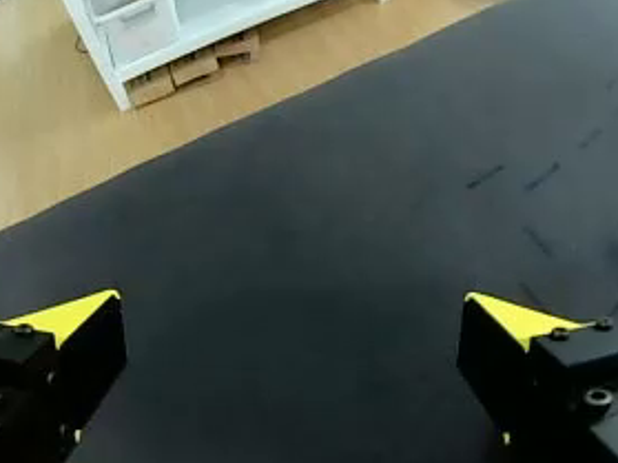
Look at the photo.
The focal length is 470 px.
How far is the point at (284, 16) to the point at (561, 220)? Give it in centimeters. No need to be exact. In the real scene, the point at (284, 16) and the point at (561, 220) are separated by 160 centimeters, point to point.
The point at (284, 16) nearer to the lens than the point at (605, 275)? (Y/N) N.
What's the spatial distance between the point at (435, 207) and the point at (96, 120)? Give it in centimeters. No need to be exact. In the real scene, the point at (435, 207) and the point at (96, 120) are separated by 148 centimeters, point to point.
